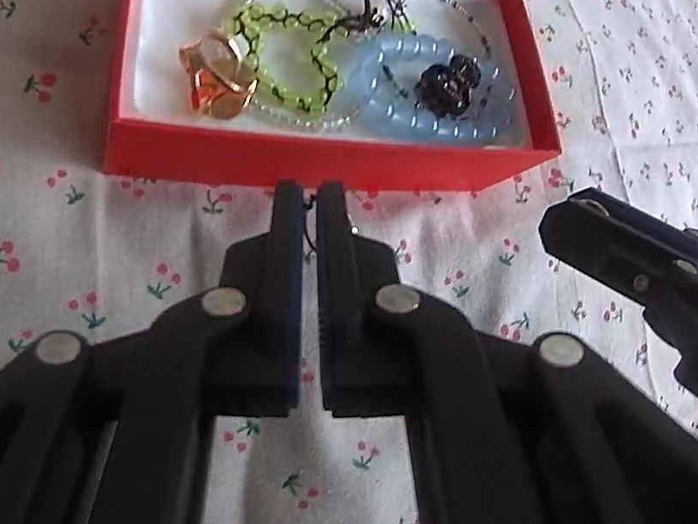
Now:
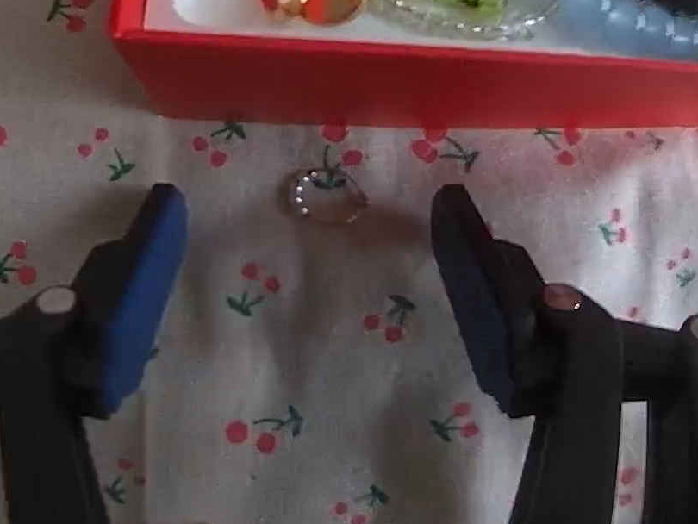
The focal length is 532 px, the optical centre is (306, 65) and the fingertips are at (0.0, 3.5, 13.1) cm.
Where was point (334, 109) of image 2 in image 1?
[225, 172]
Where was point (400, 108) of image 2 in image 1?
[261, 172]
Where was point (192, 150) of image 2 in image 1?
[120, 187]
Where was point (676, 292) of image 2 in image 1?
[454, 300]
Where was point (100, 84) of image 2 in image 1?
[62, 140]
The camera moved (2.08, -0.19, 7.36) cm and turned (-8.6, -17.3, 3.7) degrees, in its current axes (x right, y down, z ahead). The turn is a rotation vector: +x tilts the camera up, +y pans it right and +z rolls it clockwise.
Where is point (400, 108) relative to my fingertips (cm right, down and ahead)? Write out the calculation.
Same point in image 1: (261, 172)
Lens distortion: too large to triangulate
Estimated depth ≈ 11.1 cm
Right of the camera = (x − centre x) × depth ÷ focal length = (400 − 306) × 11.1 ÷ 532 = 2.0 cm
Down from the camera = (y − centre y) × depth ÷ focal length = (108 − 65) × 11.1 ÷ 532 = 0.9 cm
From the fingertips = (right, down, depth) − fingertips = (2.0, 0.9, 11.1) − (0.0, 3.5, 13.1) = (2.0, -2.6, -2.0) cm
If I closed now, would that point be between the fingertips? no
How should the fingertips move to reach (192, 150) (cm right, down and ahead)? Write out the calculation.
Same point in image 1: (120, 187)
Lens distortion: too large to triangulate
Estimated depth ≈ 12.5 cm
Right of the camera = (x − centre x) × depth ÷ focal length = (192 − 306) × 12.5 ÷ 532 = -2.7 cm
Down from the camera = (y − centre y) × depth ÷ focal length = (150 − 65) × 12.5 ÷ 532 = 2.0 cm
From the fingertips = (right, down, depth) − fingertips = (-2.7, 2.0, 12.5) − (0.0, 3.5, 13.1) = (-2.7, -1.5, -0.6) cm
If I closed now, would that point be between the fingertips? maybe
